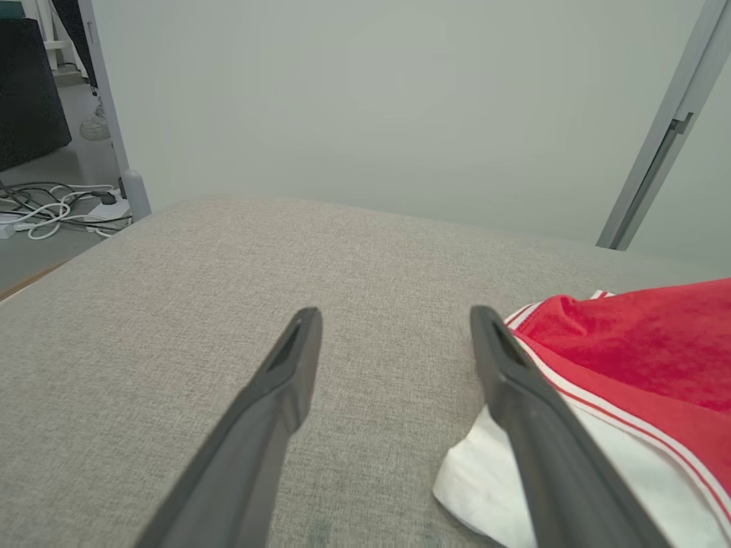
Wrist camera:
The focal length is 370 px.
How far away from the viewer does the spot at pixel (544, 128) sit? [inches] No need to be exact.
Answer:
around 24 inches
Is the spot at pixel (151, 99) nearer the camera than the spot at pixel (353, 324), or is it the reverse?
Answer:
the spot at pixel (353, 324)
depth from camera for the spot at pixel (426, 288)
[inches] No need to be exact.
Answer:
around 12 inches
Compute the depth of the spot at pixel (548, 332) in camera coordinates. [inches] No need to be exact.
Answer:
around 9 inches
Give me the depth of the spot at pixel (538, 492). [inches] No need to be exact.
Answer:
around 2 inches
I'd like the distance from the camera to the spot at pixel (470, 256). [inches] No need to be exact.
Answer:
around 14 inches
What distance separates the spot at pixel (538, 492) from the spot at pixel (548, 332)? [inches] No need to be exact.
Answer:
around 8 inches
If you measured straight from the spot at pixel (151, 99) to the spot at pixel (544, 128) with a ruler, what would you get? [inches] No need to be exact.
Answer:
around 28 inches
